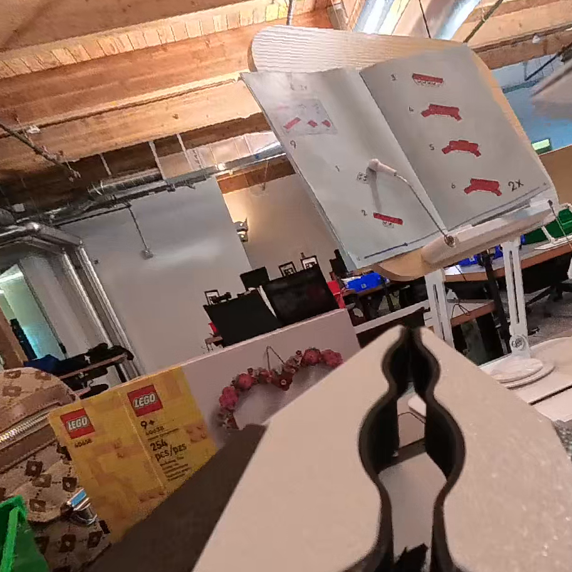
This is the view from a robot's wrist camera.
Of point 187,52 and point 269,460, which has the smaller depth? Point 269,460.
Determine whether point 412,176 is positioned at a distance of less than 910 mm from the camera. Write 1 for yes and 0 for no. 1
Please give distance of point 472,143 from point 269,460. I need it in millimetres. Around 471 mm.
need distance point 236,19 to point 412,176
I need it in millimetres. Around 5681 mm.
